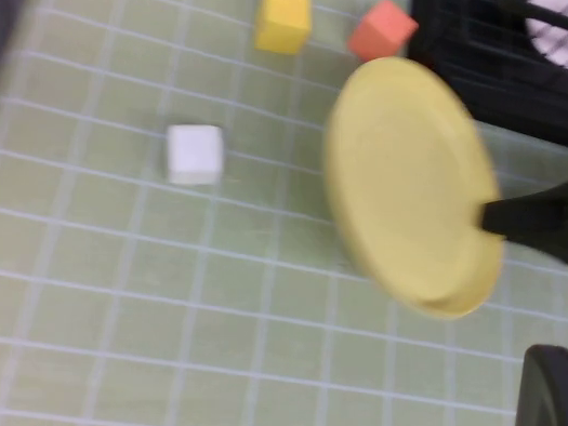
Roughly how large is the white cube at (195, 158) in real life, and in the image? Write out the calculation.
True size ~ 4.2 cm
Edge pixels: (195, 125), (195, 184)
Apparent size = 184 - 125 = 59 px
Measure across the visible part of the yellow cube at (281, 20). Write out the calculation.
True size ~ 4.4 cm
Edge pixels: (258, 16), (311, 26)
Apparent size = sqrt((311 - 258)**2 + (26 - 16)**2) = 54 px
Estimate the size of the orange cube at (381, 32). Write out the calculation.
True size ~ 5.3 cm
Edge pixels: (361, 57), (401, 10)
Apparent size = sqrt((401 - 361)**2 + (57 - 10)**2) = 62 px
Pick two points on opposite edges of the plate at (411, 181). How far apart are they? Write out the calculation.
True size ~ 19.2 cm
Edge pixels: (373, 60), (449, 316)
Apparent size = sqrt((449 - 373)**2 + (316 - 60)**2) = 267 px
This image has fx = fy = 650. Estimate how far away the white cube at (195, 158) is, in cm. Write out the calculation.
Distance from the camera = focal length * true size / apparent size = 650 * 4.2 / 59 = 46.3 cm
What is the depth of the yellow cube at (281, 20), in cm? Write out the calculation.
Distance from the camera = focal length * true size / apparent size = 650 * 4.4 / 54 = 53.0 cm
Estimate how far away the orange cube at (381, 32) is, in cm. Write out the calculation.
Distance from the camera = focal length * true size / apparent size = 650 * 5.3 / 62 = 55.6 cm
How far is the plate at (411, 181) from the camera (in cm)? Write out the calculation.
Distance from the camera = focal length * true size / apparent size = 650 * 19.2 / 267 = 46.7 cm
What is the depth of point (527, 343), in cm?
52.1
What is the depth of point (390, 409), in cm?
46.1
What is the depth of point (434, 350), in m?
0.491
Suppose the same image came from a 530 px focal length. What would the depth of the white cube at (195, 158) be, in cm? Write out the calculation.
Distance from the camera = focal length * true size / apparent size = 530 * 4.2 / 59 = 37.7 cm
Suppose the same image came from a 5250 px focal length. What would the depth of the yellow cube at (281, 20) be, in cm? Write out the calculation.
Distance from the camera = focal length * true size / apparent size = 5250 * 4.4 / 54 = 427.8 cm
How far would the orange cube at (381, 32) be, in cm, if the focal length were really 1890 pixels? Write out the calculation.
Distance from the camera = focal length * true size / apparent size = 1890 * 5.3 / 62 = 161.6 cm
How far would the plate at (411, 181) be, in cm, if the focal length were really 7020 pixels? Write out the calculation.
Distance from the camera = focal length * true size / apparent size = 7020 * 19.2 / 267 = 504.8 cm
